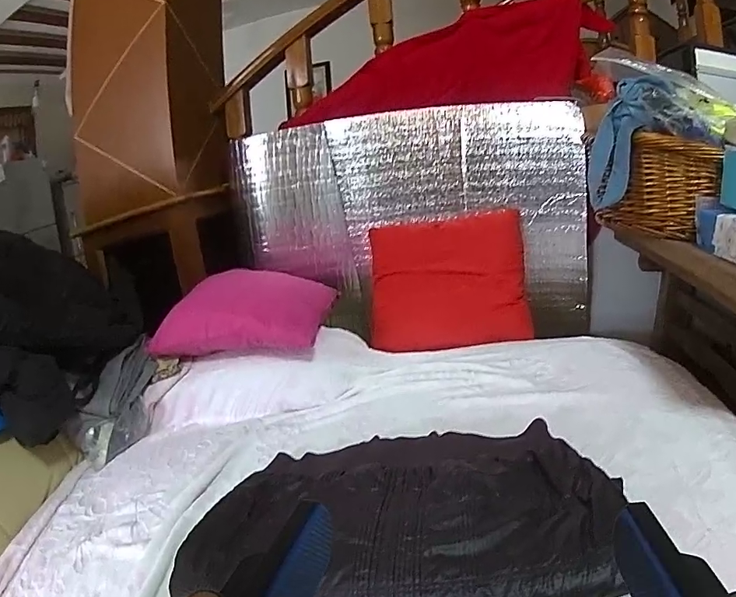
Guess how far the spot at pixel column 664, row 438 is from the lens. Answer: around 0.600 m
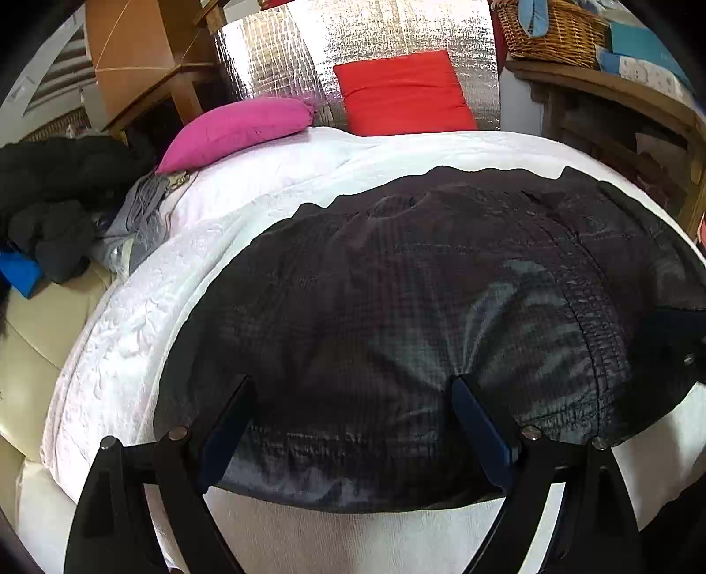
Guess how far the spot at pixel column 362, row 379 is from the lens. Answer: around 0.112 m
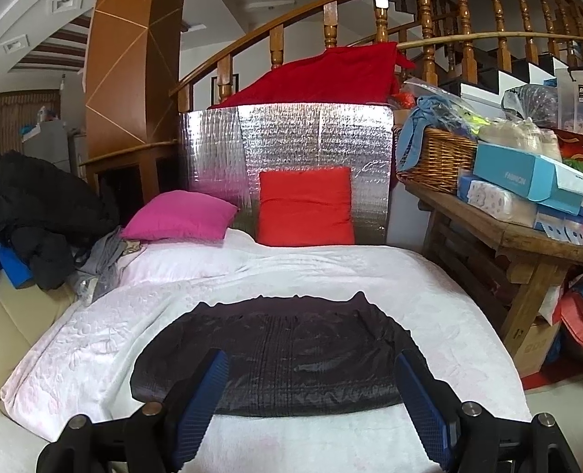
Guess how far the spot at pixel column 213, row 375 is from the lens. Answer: around 0.096 m
